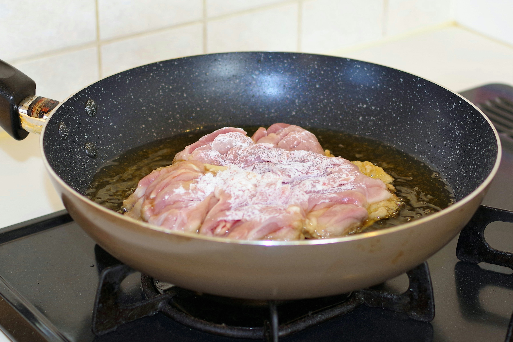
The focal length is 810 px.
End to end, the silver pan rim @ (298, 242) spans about 22.2 centimetres.
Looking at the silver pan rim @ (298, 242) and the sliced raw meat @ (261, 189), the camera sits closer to the silver pan rim.
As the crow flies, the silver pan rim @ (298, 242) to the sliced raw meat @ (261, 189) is 10.3 centimetres.
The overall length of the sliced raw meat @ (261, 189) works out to 16.4 centimetres.
